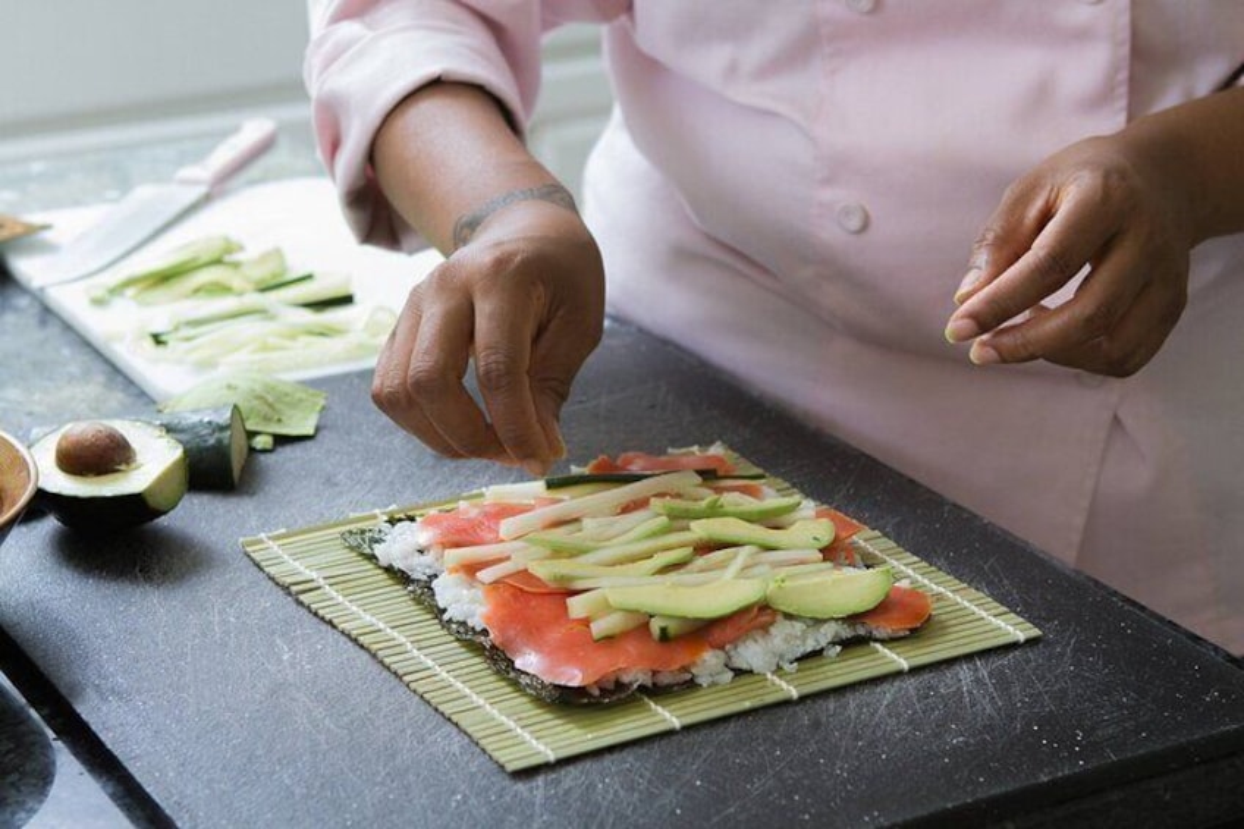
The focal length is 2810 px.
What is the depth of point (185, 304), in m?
1.593
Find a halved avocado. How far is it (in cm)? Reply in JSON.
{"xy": [110, 473], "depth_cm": 127.7}
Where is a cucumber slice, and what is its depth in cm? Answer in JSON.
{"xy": [638, 476], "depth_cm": 129.5}
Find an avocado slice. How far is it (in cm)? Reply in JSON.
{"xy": [688, 597], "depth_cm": 117.2}
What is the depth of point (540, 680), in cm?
114.7
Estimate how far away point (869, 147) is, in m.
1.366
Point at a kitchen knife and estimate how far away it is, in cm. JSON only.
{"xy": [154, 207], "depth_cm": 175.2}
